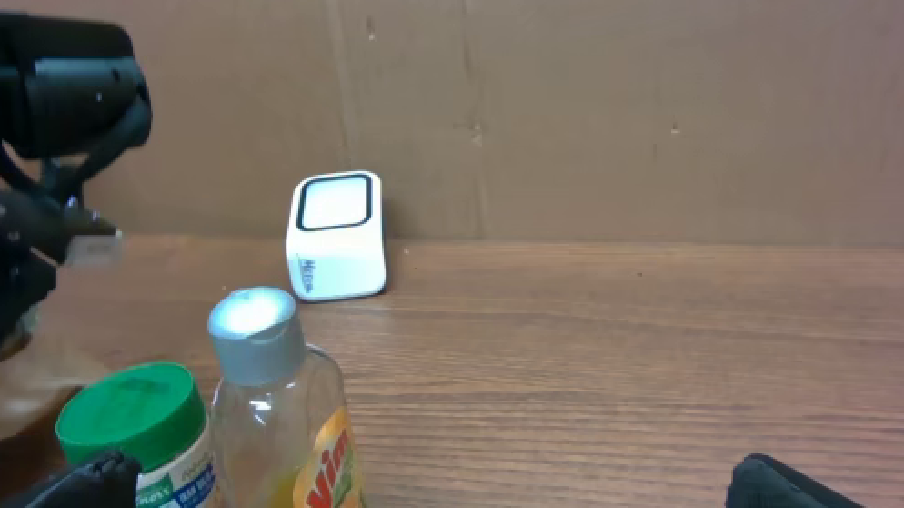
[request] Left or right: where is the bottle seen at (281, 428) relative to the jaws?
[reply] left
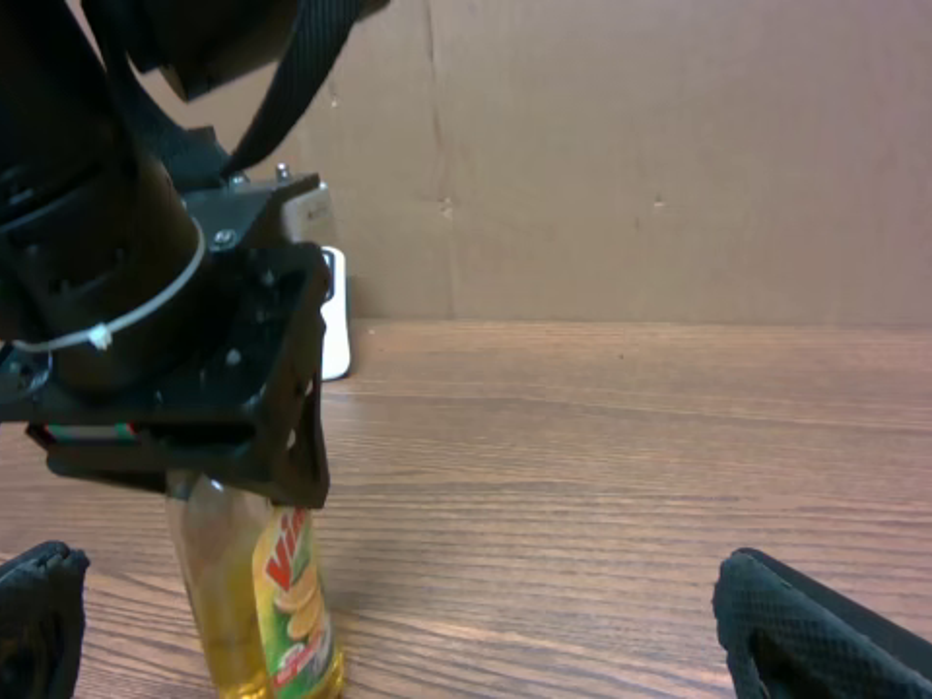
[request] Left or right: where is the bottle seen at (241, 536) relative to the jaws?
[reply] left
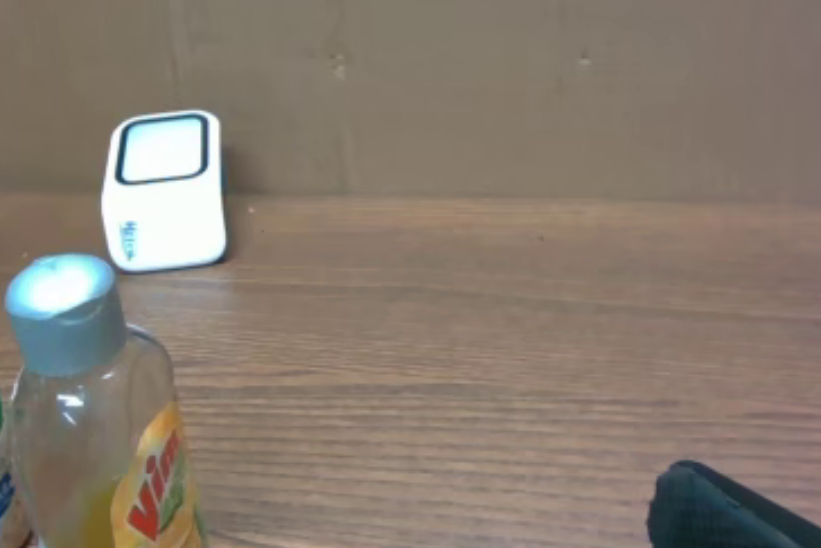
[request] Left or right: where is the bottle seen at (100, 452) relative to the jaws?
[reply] left
